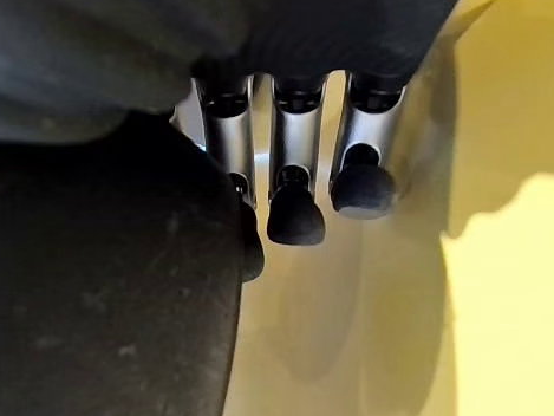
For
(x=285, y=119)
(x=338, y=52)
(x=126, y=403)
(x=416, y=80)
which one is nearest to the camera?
(x=126, y=403)

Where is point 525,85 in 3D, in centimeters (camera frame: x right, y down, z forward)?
(7.3, -3.5, 11.5)

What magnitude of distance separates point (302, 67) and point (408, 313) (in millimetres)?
93

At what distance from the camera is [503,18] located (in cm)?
12.4

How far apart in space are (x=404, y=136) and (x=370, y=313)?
0.070m

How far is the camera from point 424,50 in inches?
3.20

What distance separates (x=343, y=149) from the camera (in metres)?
0.116

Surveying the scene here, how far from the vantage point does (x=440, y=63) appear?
5.53 inches

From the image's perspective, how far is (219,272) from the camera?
0.064 m

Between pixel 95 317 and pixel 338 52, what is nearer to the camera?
pixel 95 317

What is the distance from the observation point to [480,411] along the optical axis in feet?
0.346

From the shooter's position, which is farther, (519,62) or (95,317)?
(519,62)

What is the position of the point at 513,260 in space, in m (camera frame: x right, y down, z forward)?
(0.068, 0.015, 0.107)

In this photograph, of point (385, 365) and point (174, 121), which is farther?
point (385, 365)

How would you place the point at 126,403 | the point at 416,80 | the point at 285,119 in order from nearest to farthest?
the point at 126,403 → the point at 285,119 → the point at 416,80

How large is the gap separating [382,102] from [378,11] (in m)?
0.034

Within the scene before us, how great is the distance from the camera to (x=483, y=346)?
0.108m

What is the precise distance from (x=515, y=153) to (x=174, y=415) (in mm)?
114

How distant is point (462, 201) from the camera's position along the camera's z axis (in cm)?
12.3

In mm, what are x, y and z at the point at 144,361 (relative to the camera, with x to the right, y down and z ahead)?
(-19, 22, 51)

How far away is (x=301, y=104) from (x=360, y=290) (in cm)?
8.1

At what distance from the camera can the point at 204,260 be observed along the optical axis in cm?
6.3

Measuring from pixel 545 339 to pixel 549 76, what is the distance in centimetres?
7.3
